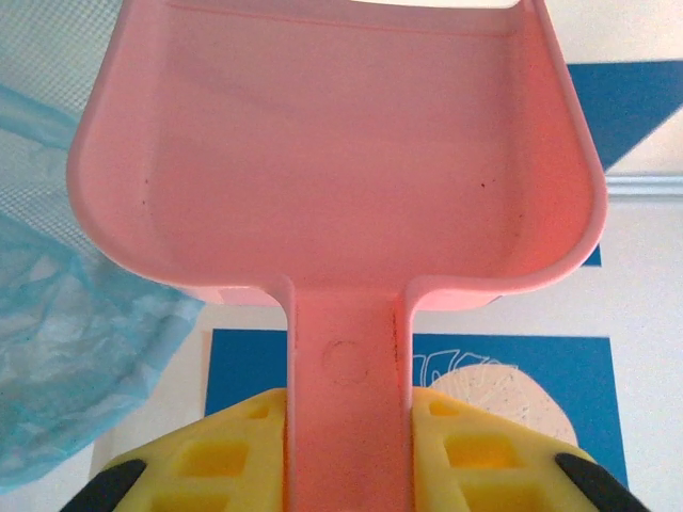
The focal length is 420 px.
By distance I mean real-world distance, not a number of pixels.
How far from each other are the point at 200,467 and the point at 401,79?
13.4 cm

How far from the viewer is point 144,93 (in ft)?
0.452

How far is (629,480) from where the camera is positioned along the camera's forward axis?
0.585 metres

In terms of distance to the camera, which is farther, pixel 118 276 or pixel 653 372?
pixel 653 372

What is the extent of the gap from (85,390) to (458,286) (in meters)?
0.137

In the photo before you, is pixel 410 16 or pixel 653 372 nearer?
pixel 410 16

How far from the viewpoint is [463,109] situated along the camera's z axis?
0.485 feet

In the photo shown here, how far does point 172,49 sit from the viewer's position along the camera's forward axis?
0.146 metres

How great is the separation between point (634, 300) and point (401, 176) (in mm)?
678

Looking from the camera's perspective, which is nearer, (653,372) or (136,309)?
(136,309)

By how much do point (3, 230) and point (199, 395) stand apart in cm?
54.6

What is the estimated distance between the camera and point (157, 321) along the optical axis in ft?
0.632

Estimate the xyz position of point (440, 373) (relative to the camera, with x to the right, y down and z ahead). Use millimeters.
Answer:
(149, 180, 638)

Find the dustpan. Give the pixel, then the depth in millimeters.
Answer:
(331, 160), 140 millimeters

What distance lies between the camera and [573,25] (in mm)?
398

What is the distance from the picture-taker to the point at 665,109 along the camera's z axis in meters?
0.504

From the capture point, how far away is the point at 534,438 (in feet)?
0.232

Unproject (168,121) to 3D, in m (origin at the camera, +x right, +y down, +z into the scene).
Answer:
(-0.058, -0.045, 0.140)
